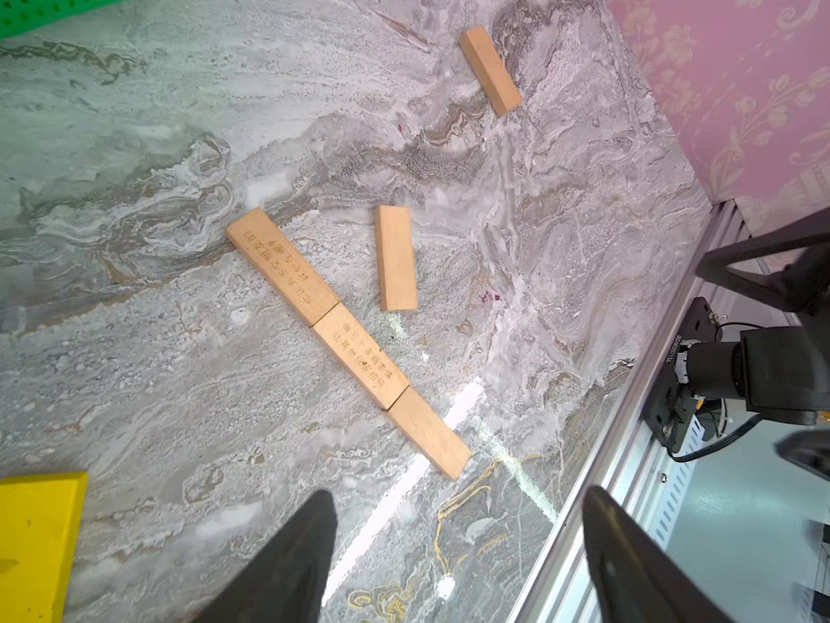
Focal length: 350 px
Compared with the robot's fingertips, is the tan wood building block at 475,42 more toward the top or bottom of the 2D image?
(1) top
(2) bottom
(1) top
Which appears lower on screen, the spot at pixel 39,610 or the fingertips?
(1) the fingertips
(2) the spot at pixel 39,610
(2) the spot at pixel 39,610
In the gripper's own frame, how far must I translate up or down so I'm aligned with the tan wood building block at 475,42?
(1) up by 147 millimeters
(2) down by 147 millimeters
(1) up by 147 millimeters
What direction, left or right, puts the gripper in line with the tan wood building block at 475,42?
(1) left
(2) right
(2) right
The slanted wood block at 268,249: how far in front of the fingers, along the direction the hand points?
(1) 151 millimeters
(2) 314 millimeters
(1) 151 millimeters
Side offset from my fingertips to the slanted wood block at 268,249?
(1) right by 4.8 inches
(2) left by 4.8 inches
(2) left by 4.8 inches
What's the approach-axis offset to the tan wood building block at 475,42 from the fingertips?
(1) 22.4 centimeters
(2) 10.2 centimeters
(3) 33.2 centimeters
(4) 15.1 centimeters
(3) 33.2 centimeters
